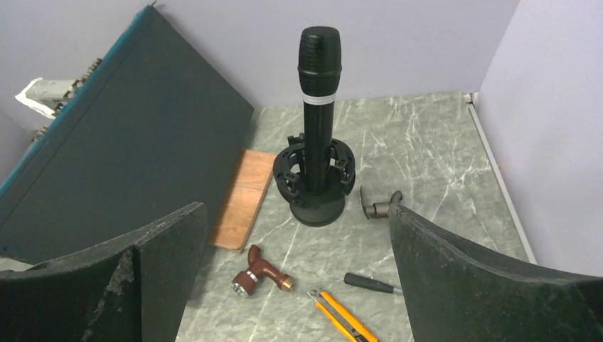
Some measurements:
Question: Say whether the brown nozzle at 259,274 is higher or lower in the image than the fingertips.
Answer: The brown nozzle at 259,274 is lower in the image.

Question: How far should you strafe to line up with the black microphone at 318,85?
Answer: The side-to-side move that centers the gripper on the black microphone at 318,85 is 0.016 meters right.

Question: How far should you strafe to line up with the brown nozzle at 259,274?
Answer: The side-to-side move that centers the gripper on the brown nozzle at 259,274 is 0.076 meters left.

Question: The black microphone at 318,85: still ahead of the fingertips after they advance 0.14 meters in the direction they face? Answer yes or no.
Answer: yes

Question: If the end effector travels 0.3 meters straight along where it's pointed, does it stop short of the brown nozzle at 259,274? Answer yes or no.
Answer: no

